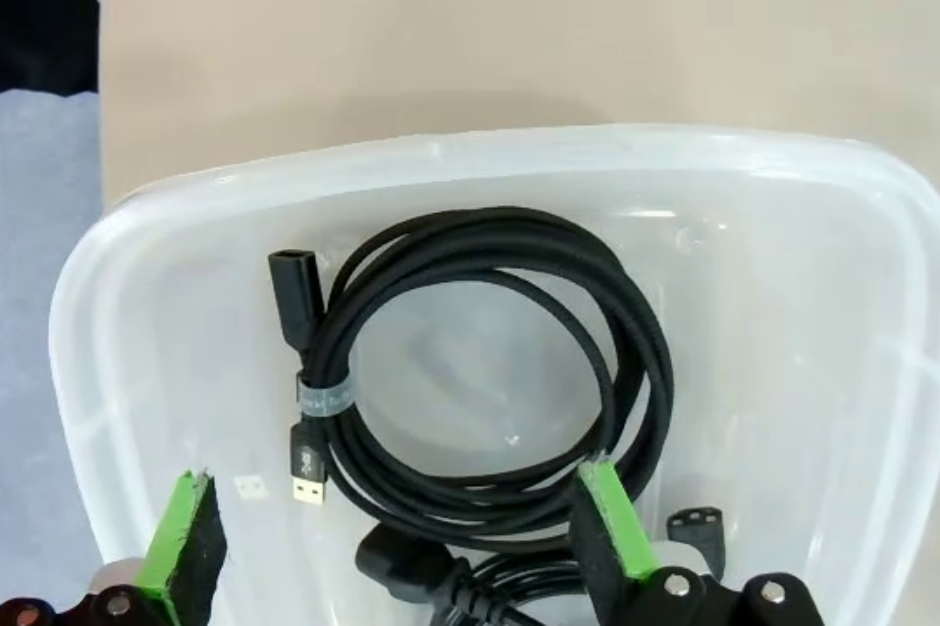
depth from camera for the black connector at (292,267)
Around 7.9 inches.

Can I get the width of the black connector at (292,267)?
Around 0.6 inches.

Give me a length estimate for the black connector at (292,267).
Around 1.3 inches.

